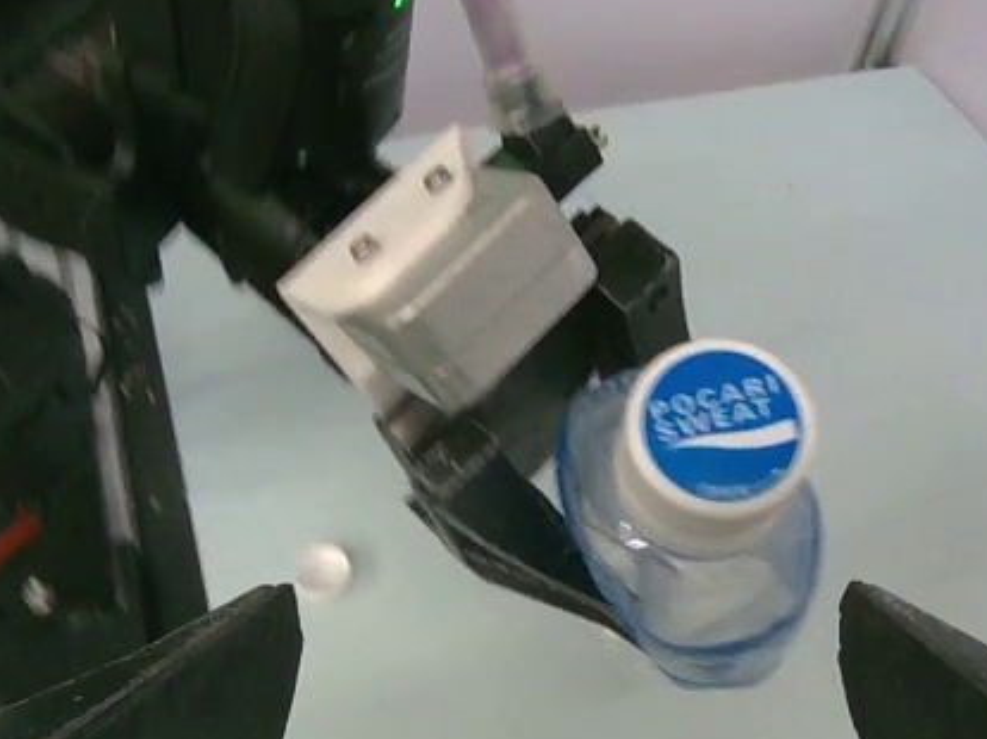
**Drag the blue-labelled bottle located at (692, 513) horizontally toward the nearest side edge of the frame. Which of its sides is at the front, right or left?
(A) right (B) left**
(A)

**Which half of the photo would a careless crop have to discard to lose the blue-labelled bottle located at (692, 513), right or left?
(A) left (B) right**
(B)

